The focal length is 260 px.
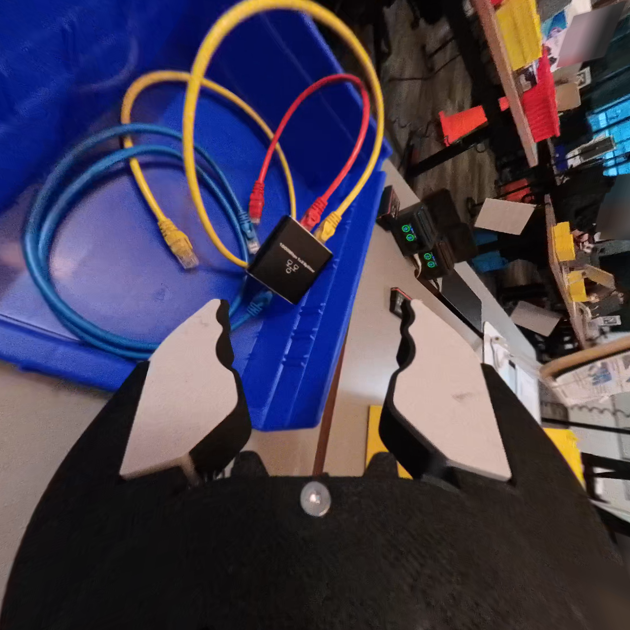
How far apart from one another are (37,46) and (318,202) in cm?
16.3

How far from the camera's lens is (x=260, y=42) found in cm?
22.4

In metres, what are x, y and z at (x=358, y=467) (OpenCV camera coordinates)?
(0.056, 0.198, 0.343)

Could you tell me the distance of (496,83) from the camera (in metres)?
1.341

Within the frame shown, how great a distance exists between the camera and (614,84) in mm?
4144

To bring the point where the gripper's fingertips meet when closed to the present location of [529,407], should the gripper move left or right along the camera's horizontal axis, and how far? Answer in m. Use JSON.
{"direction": "right", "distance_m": 0.797}

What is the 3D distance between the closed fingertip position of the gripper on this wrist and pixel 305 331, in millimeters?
76

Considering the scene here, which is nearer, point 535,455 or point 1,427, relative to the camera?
point 535,455

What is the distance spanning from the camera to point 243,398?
0.075 meters

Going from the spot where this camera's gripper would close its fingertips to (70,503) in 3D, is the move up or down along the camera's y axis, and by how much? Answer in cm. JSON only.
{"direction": "down", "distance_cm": 4.5}

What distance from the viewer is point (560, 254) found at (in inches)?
92.96

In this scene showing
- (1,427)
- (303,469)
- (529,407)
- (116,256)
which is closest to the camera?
(1,427)

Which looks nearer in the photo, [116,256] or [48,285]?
[48,285]

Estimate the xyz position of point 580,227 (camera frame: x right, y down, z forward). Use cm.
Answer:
(257.5, -85.0, 255.9)

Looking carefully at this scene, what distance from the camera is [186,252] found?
0.210 meters

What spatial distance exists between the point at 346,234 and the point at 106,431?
8.80 inches

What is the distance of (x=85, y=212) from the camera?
18.2 centimetres

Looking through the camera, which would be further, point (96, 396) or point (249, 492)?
point (96, 396)

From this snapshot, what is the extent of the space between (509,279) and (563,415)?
294.9cm

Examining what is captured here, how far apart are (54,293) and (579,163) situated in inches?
206.00

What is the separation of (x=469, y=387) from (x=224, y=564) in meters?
0.072

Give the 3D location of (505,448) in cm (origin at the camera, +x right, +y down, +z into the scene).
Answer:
(4.5, 3.1, 6.2)

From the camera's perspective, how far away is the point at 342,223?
0.848ft

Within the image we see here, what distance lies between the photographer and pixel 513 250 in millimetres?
2705

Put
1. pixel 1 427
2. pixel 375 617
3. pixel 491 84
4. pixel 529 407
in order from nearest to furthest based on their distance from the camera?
pixel 375 617 < pixel 1 427 < pixel 529 407 < pixel 491 84

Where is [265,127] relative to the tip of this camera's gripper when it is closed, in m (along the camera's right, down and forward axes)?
(-0.051, -0.187, 0.130)

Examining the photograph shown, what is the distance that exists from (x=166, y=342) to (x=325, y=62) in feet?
0.879
